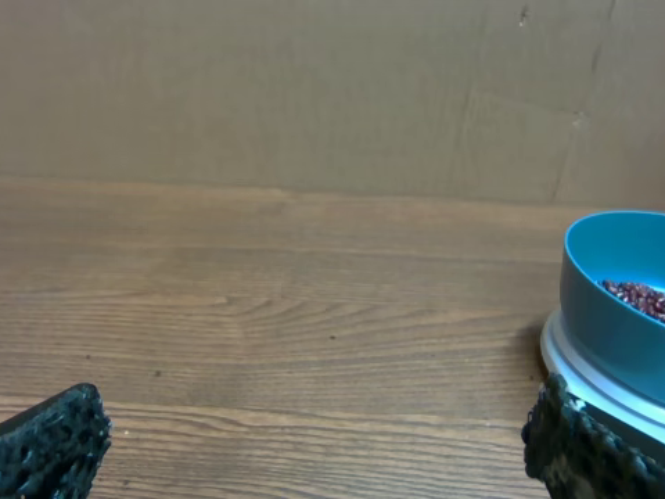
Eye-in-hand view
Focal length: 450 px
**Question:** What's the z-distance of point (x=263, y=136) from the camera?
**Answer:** About 23.3 in.

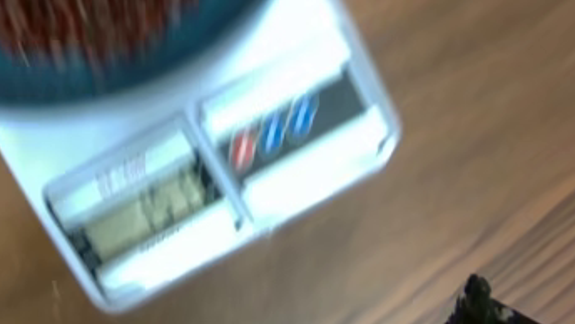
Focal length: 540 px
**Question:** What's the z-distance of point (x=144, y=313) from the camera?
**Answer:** About 9.8 in.

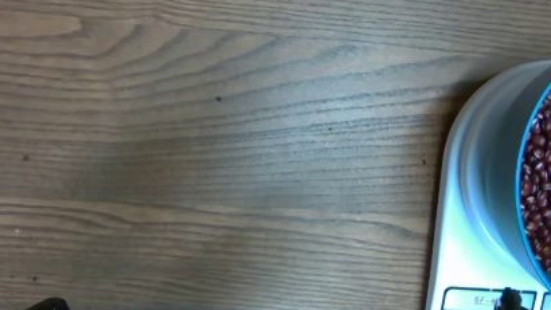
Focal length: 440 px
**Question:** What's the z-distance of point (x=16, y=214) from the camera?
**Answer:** About 11.6 in.

